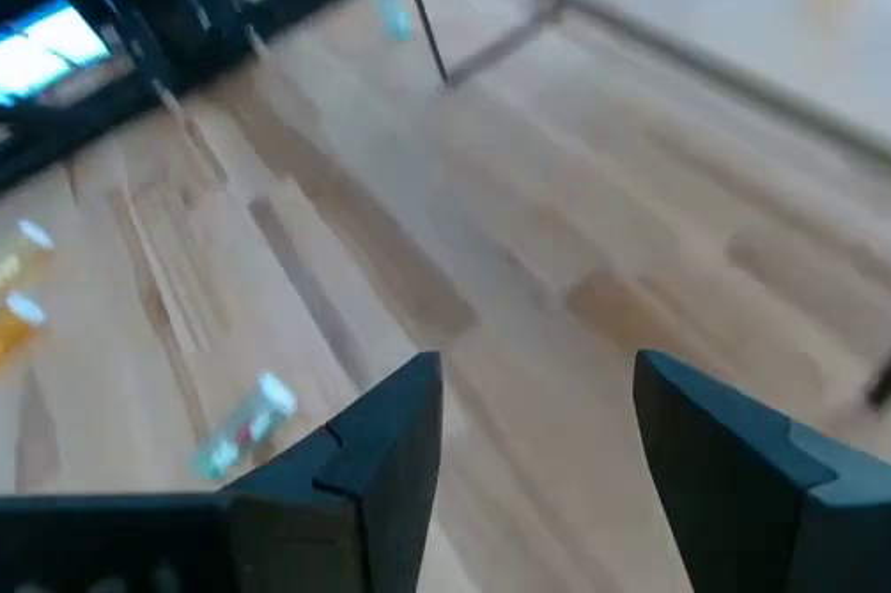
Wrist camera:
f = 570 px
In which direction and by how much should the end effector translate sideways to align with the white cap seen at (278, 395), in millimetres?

left 139

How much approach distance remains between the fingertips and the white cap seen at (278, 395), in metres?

0.195

